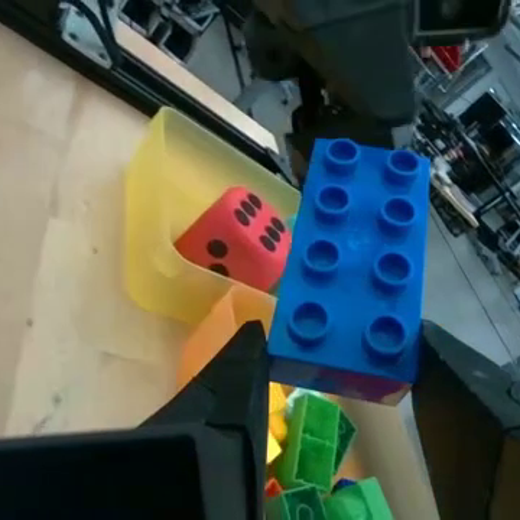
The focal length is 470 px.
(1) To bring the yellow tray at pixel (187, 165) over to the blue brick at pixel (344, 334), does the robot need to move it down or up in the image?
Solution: Down.
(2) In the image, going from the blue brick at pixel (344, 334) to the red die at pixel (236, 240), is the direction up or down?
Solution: Up.
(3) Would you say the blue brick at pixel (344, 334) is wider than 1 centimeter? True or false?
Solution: True.
